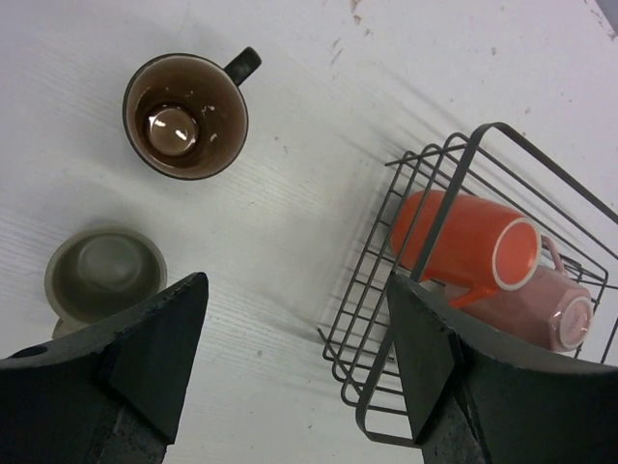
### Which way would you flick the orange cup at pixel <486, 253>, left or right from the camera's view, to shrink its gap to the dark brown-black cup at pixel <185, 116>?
left

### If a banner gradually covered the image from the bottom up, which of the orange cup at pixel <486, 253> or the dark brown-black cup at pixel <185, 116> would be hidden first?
the orange cup

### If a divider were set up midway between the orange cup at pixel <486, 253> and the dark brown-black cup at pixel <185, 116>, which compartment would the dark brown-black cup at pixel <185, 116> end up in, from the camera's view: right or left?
left

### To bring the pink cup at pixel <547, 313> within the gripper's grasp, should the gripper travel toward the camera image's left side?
no

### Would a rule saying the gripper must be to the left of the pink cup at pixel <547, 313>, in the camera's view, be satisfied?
yes

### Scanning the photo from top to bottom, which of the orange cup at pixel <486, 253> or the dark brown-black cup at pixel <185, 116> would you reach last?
the orange cup

